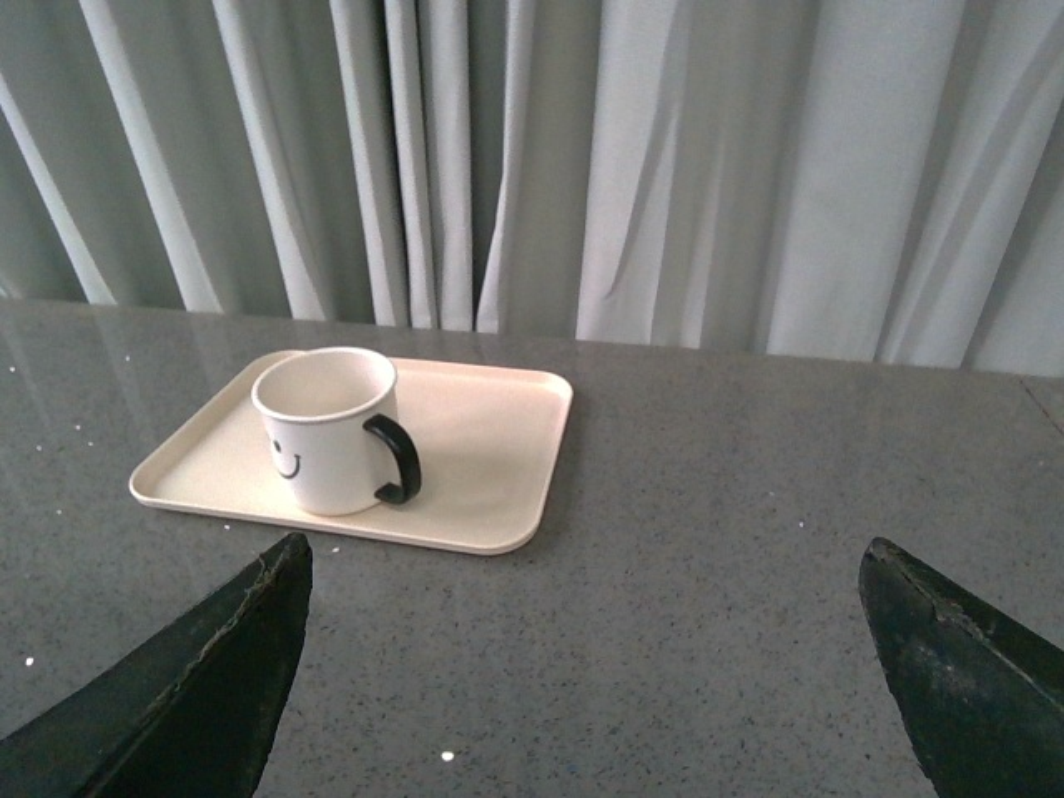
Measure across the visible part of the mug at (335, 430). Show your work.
Actual size: about 12.2 cm
Opposite edges: (314, 349), (356, 510)
Size in the image = sqrt((356 - 314)^2 + (510 - 349)^2) = 166 px
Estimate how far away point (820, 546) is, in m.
0.439
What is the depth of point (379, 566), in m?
0.426
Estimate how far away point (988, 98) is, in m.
0.487
